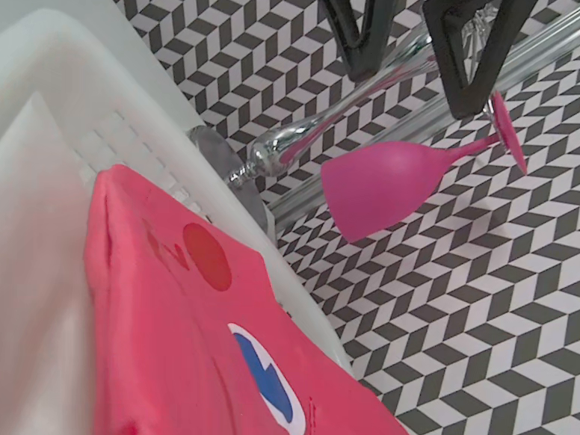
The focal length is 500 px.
Q1. For this image, is the spot at pixel (453,292) less than 430 mm away from the camera? Write 1 for yes and 0 for no.
A1. 0

Q2. If you stretched a string from the spot at pixel (264,1) straight to the spot at pixel (472,187), how long would it be? A rough figure will do.
A2. 332 mm

Q3. Is the spot at pixel (455,287) nearer the camera than the spot at pixel (473,421), or is it the reverse?
A3. the spot at pixel (473,421)

Q4. Distance of the spot at pixel (472,187) from the lens? A rough figure will do.
A4. 642 mm

